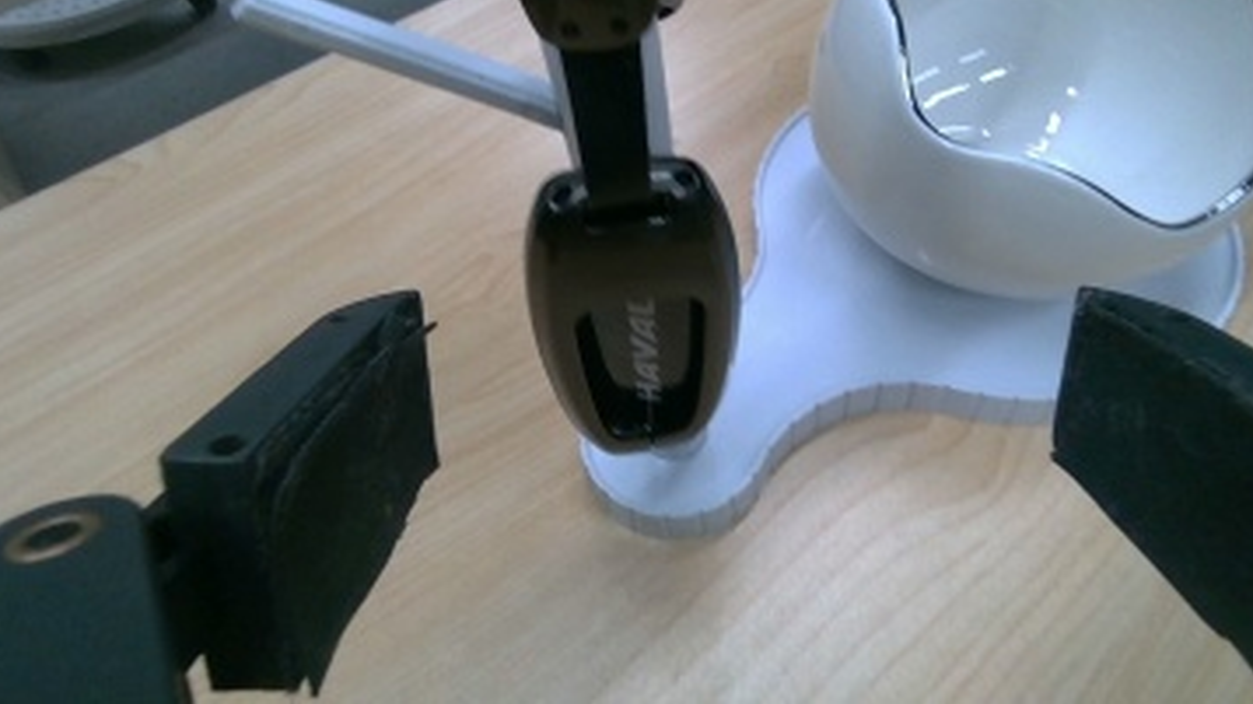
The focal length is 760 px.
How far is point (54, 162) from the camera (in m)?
1.37
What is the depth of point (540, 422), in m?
0.25
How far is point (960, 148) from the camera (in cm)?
18.8
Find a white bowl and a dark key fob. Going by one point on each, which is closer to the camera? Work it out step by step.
White bowl: at (1044, 75), depth ~ 27.3 cm
Dark key fob: at (631, 274), depth ~ 13.4 cm
Comparison: 13.4 < 27.3
Closer: dark key fob
